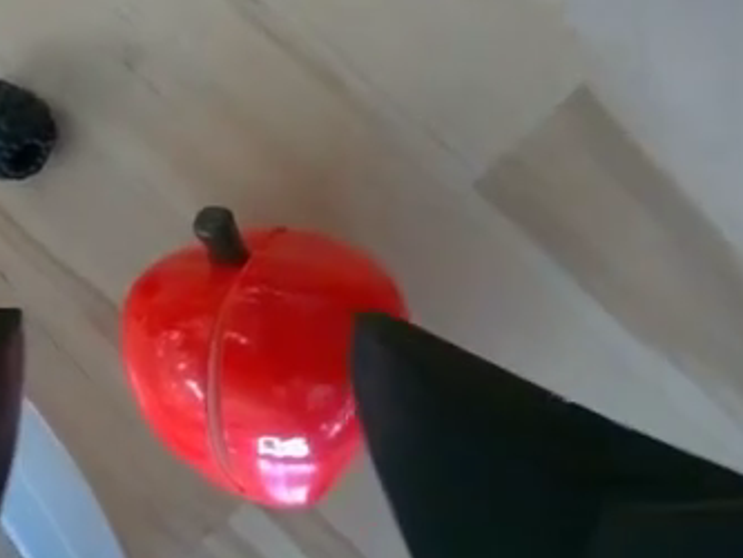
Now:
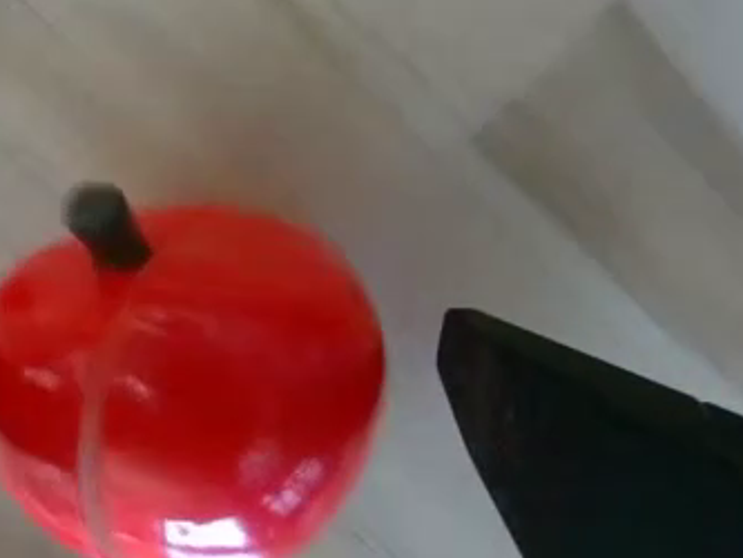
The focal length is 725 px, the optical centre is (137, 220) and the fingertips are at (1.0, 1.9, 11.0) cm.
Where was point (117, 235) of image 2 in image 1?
[227, 241]
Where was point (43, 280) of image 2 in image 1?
[172, 272]
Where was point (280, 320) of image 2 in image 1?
[337, 299]
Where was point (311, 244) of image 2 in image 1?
[358, 253]
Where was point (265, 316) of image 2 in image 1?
[327, 296]
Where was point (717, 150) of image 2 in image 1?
[659, 194]
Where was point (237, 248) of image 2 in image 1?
[308, 249]
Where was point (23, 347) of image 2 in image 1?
[160, 316]
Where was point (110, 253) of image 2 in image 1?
[222, 254]
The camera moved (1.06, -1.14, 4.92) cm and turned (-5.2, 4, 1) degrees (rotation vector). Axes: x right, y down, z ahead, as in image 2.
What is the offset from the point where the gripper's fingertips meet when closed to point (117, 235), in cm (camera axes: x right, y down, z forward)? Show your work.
In image 1: (227, 241)
Lens distortion: small
Without the rotation = (227, 241) rotated by (5.2, -4, -1) degrees = (176, 174)
Disparity in y = 174 - 235 = -61 px
Pixels from centre = 174 - 220 = -46 px
Depth = (focal length × move down - pixels from centre × move ahead) / disparity = (725 × (-1.14) - (-46) × 4.92) / (-61) = (-826.5 - (-226.32)) / (-61) = -600.18 / (-61) = 9.8 cm
Right of the camera = (x - centre x) × depth / focal length = (117 - 137) × 9.8 / 725 = -0.3 cm
Down from the camera = (y - centre y) × depth / focal length = (235 - 220) × 9.8 / 725 = 0.2 cm
Offset = (right, down, depth) - fingertips = (-0.3, 0.2, 9.8) - (1.0, 1.9, 11.0) = (-1.3, -1.7, -1.2) cm
Between the fingers? no
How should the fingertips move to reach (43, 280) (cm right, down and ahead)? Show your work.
In image 1: (172, 272)
Lens distortion: small
Without the rotation = (172, 272) rotated by (5.2, -4, -1) degrees = (122, 206)
Disparity in x = 122 - 43 = 79 px
Pixels from centre = 122 - 137 = -15 px
Depth = (focal length × move right - pixels from centre × move ahead) / disparity = (725 × 1.06 - (-15) × 4.92) / 79 = (768.5 - (-73.8)) / 79 = 842.3 / 79 = 10.7 cm
Right of the camera = (x - centre x) × depth / focal length = (43 - 137) × 10.7 / 725 = -1.4 cm
Down from the camera = (y - centre y) × depth / focal length = (280 - 220) × 10.7 / 725 = 0.9 cm
Offset = (right, down, depth) - fingertips = (-1.4, 0.9, 10.7) - (1.0, 1.9, 11.0) = (-2.4, -1.0, -0.3) cm
Between the fingers? maybe
